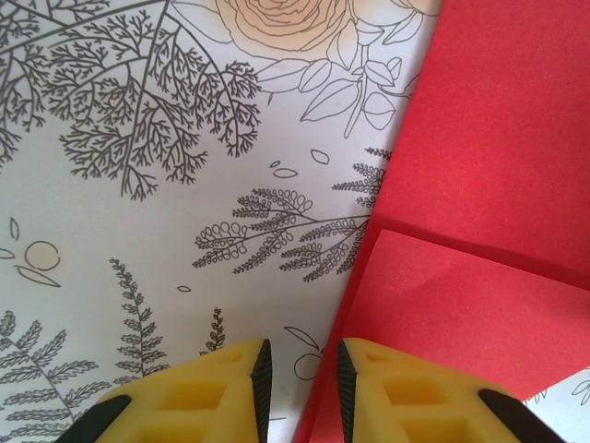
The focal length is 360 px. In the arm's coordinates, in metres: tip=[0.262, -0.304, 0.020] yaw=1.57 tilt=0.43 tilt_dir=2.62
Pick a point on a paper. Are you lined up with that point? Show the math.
Paper: at (195, 147)
Spot straight below the gripper: (299, 344)
Offset right in the image ≈ -0.026 m
Offset up in the image ≈ 0.054 m
Image right, in the arm's axes = (cos(yaw), sin(yaw)) = (cos(1.57), sin(1.57)) = (0.001, 1.000)
Image up, in the arm's axes = (-sin(yaw), cos(yaw)) = (-1.000, 0.001)
Move = offset right × image right + offset up × image up = -0.026 × (0.001, 1.000) + 0.054 × (-1.000, 0.001) = (-0.054, -0.026) m
New position = tip + move = (0.262, -0.304) + (-0.054, -0.026) = (0.208, -0.330) m
Length of the move = √((-0.054)² + (-0.026)²) = 0.060 m
Lined up (within 0.02 m)? 0.060 ≥ 0.02, so no
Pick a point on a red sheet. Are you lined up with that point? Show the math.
Red sheet: at (489, 175)
Spot straight below the gripper: (299, 344)
Offset right in the image ≈ 0.053 m
Offset up in the image ≈ 0.046 m
Image right, in the arm's axes = (cos(yaw), sin(yaw)) = (cos(1.57), sin(1.57)) = (0.001, 1.000)
Image up, in the arm's axes = (-sin(yaw), cos(yaw)) = (-1.000, 0.001)
Move = offset right × image right + offset up × image up = 0.053 × (0.001, 1.000) + 0.046 × (-1.000, 0.001) = (-0.046, 0.053) m
New position = tip + move = (0.262, -0.304) + (-0.046, 0.053) = (0.216, -0.251) m
Length of the move = √((-0.046)² + 0.053²) = 0.070 m
Lined up (within 0.02 m)? 0.070 ≥ 0.02, so no
